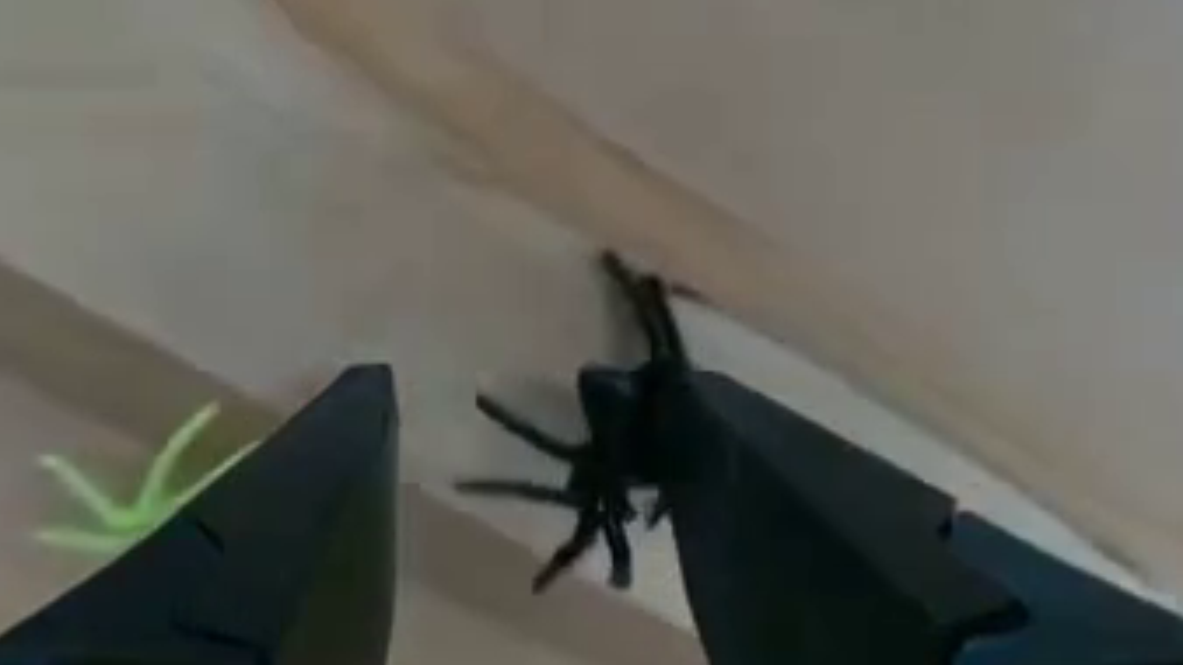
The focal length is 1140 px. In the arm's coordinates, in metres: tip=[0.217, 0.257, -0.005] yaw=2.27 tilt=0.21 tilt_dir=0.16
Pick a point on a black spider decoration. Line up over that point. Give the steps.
Black spider decoration: pixel (586, 484)
Where the gripper would land: (556, 385)
Error right in the picture ≈ 0.004 m
Error up in the picture ≈ -0.012 m
Picture right, in the arm's axes = (cos(yaw), sin(yaw)) = (cos(2.27), sin(2.27)) = (-0.644, 0.765)
Picture up, in the arm's axes = (-sin(yaw), cos(yaw)) = (-0.765, -0.644)
Move = error right × picture right + error up × picture up = 0.004 × (-0.644, 0.765) + (-0.012) × (-0.765, -0.644) = (0.007, 0.011) m
New position = tip + move = (0.217, 0.257) + (0.007, 0.011) = (0.224, 0.268) m
Distance to move = √(0.007² + 0.011²) = 0.013 m
Lined up already (within 0.02 m)? 0.013 < 0.02, so yes
